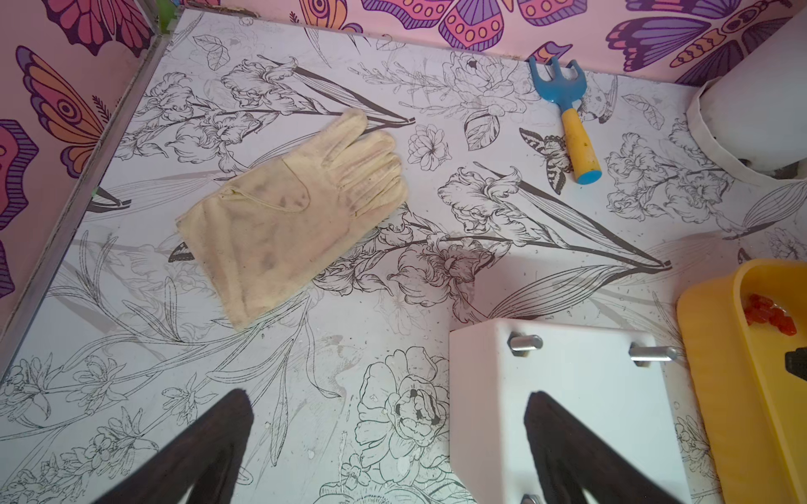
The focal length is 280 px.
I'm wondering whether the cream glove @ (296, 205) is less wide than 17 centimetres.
Yes
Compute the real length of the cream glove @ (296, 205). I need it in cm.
Around 23.6 centimetres
